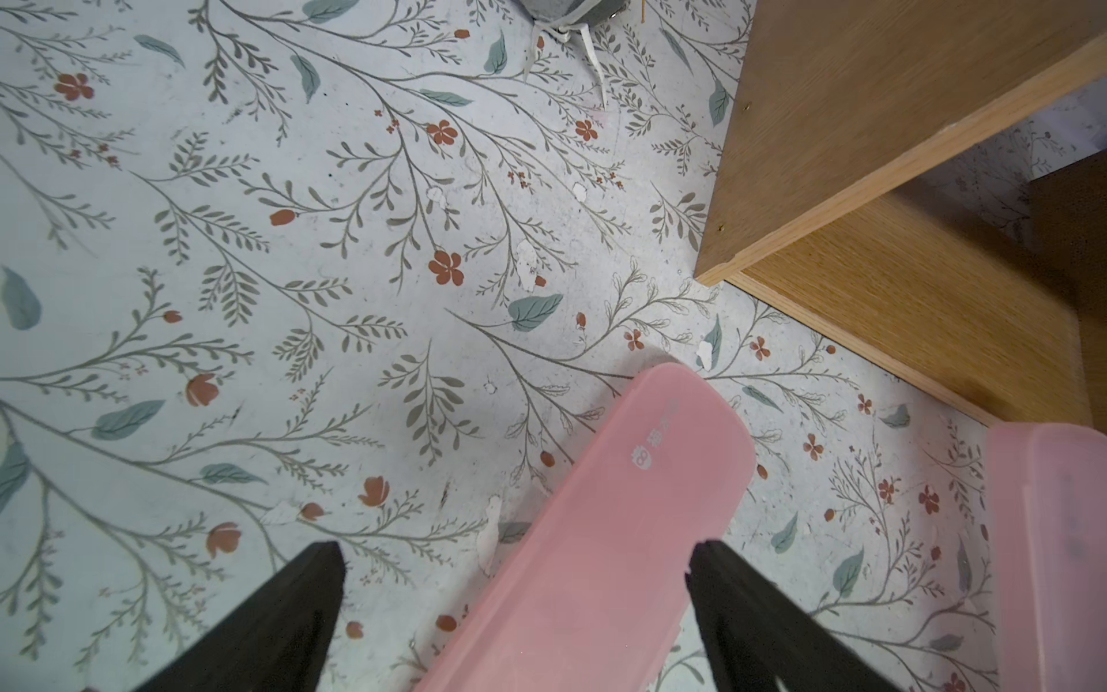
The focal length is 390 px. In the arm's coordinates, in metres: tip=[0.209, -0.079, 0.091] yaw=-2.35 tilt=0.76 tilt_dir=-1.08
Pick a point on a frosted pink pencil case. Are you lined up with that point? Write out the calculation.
Frosted pink pencil case: at (574, 618)
Going straight down, the gripper lands at: (478, 510)
Gap right in the image ≈ 0.044 m
Gap up in the image ≈ -0.045 m
Image right, in the arm's axes = (cos(yaw), sin(yaw)) = (cos(-2.35), sin(-2.35)) = (-0.703, -0.711)
Image up, in the arm's axes = (-sin(yaw), cos(yaw)) = (0.711, -0.703)
Move = gap right × image right + gap up × image up = 0.044 × (-0.703, -0.711) + (-0.045) × (0.711, -0.703) = (-0.063, 0.000) m
Target = tip + move = (0.209, -0.079) + (-0.063, 0.000) = (0.146, -0.079) m
Length of the move = √((-0.063)² + 0.000²) = 0.063 m
Lined up (within 0.02 m)? 0.063 ≥ 0.02, so no
